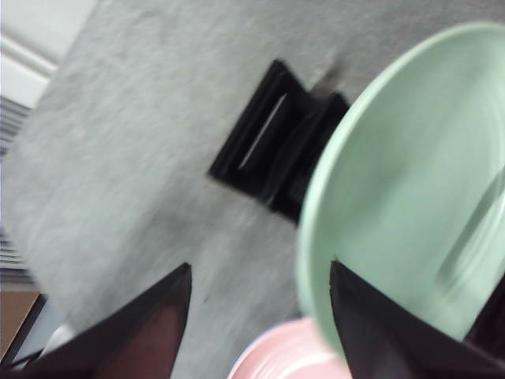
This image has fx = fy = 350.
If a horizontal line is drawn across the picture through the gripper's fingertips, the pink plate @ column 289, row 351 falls below it.
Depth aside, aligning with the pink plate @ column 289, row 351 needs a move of 1.0 in right and 6.5 in down.
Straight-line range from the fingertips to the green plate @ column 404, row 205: 5.0 in.
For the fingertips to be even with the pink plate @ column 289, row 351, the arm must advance 4.9 in.
